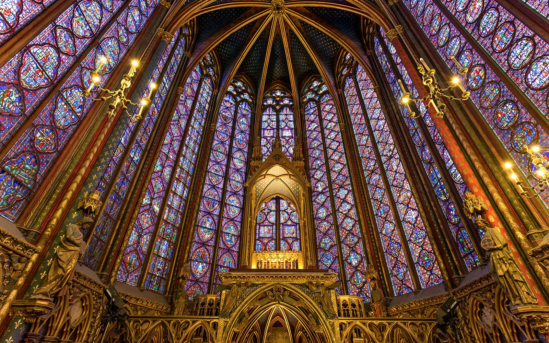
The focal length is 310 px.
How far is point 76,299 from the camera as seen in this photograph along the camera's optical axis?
6.68 metres

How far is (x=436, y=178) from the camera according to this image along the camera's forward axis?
9289 mm

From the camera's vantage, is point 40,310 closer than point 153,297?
Yes

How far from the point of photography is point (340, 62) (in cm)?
1683

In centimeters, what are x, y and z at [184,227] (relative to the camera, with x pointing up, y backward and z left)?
(-212, -1184, 343)

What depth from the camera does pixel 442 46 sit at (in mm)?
9156

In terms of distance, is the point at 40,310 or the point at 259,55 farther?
the point at 259,55

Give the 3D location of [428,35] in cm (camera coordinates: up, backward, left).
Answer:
(431, -988, -490)

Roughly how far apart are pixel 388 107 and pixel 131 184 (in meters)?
9.74

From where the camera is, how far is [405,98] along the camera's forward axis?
614 cm

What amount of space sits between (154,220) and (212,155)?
466 cm

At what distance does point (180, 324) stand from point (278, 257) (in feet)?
10.6

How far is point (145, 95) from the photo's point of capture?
34.5 feet

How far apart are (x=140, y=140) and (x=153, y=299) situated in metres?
5.24

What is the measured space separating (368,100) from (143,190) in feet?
33.3

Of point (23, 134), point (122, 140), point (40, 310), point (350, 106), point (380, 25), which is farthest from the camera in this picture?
point (350, 106)

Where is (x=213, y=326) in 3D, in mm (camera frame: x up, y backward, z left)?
(-3604, -7238, 1409)

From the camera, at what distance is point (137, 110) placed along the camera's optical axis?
9883 millimetres

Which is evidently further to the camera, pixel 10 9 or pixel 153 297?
pixel 153 297

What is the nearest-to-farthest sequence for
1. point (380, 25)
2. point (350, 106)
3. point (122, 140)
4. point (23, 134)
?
point (23, 134)
point (122, 140)
point (380, 25)
point (350, 106)

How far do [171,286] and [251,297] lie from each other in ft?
14.0

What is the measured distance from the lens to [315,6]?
15508mm

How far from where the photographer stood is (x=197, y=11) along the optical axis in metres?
12.8
